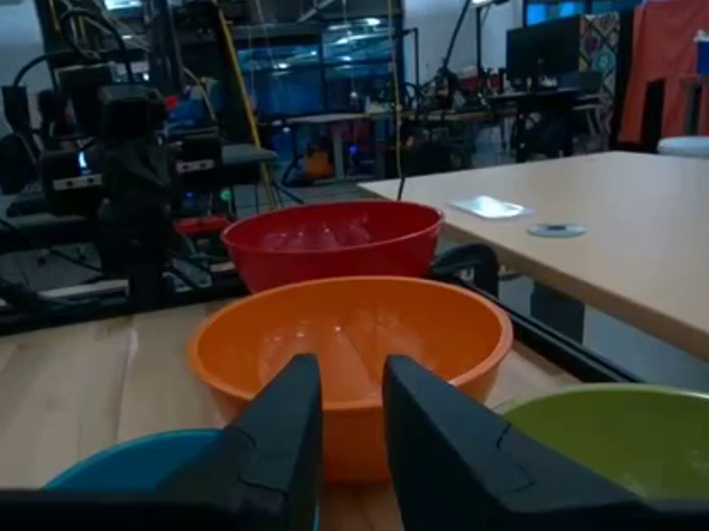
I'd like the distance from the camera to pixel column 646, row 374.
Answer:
Somewhere near 504 millimeters.
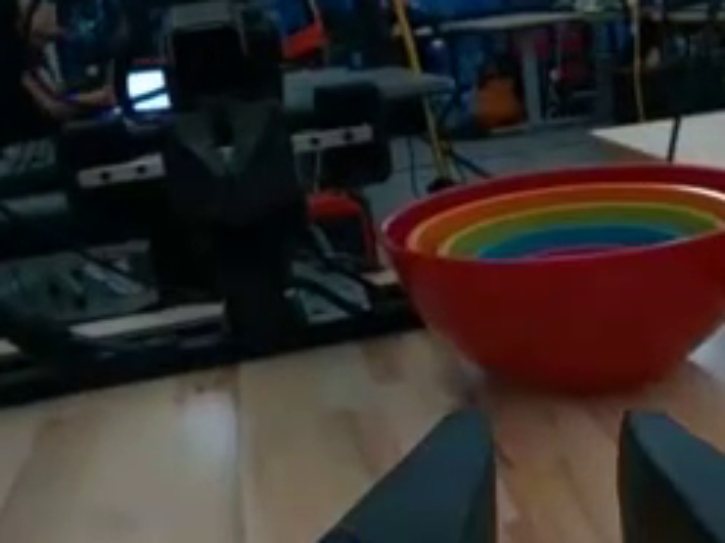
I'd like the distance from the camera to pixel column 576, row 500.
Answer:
Somewhere near 470 millimeters.
